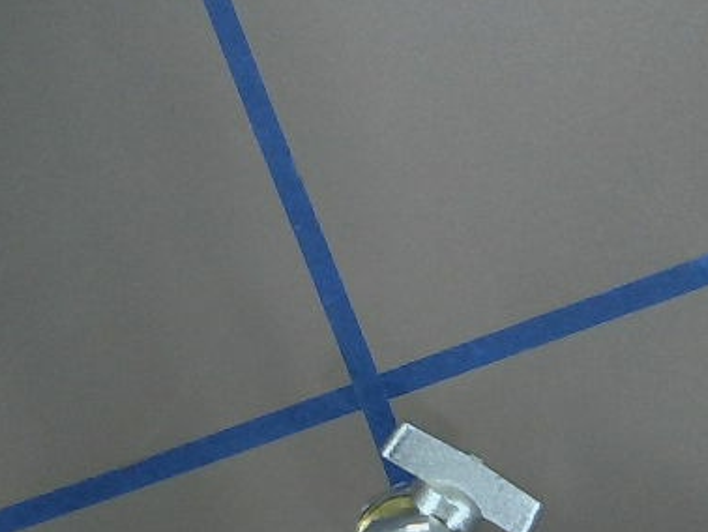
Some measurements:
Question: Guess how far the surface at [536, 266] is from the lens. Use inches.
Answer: The surface at [536, 266] sits about 12.1 in away.

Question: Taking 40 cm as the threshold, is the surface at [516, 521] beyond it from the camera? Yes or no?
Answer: No.

